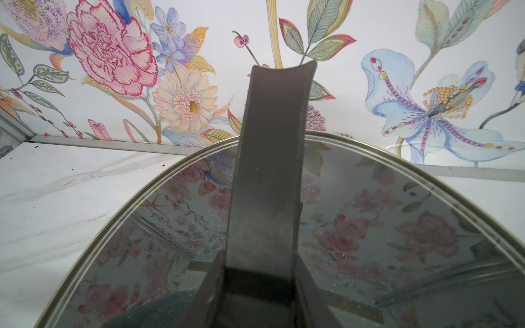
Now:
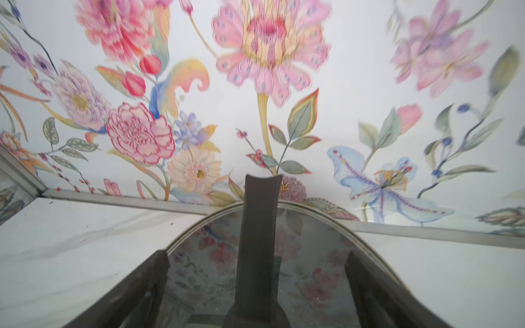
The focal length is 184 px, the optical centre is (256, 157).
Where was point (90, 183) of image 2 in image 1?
[76, 126]
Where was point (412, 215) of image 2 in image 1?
[465, 152]
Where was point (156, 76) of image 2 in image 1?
out of view
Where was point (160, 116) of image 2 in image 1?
[130, 18]
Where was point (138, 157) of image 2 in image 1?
[118, 87]
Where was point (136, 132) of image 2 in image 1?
[107, 49]
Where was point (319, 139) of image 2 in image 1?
[352, 40]
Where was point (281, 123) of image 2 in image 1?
[298, 15]
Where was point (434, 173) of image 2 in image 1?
[519, 87]
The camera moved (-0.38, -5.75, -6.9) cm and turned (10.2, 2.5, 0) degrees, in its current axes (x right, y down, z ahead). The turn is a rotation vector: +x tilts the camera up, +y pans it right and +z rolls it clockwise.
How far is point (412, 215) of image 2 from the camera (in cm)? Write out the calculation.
In image 1: (465, 152)
Lens distortion: small
Without the rotation = (465, 152) rotated by (-10.2, -2.5, 0) degrees = (450, 184)
Disparity in x = 450 - 412 = 38 px
Pixels from centre = 450 - 256 = 194 px
Depth = (focal length · move right - pixels from centre · move ahead) / disparity = (184 · (-0.38) - 194 · (-6.9)) / 38 = (-69.92 - (-1338.6)) / 38 = 1268.68 / 38 = 33.4 cm
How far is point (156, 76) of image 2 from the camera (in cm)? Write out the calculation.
In image 1: out of view, so can't triangulate
Depth by eye ≈ 28.7 cm
